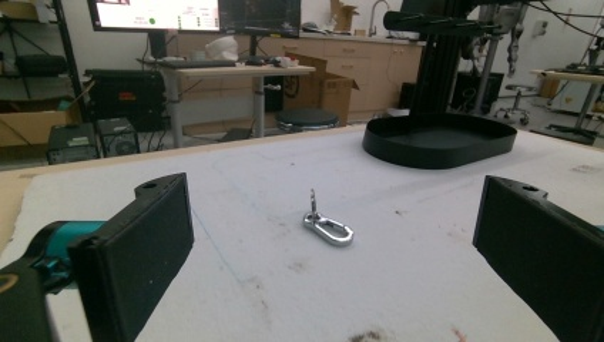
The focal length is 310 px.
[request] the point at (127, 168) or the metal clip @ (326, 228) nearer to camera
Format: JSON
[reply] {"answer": "metal clip @ (326, 228)"}
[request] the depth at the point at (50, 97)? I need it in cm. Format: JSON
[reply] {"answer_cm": 249}
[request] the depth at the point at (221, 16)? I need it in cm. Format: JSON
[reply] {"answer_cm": 175}
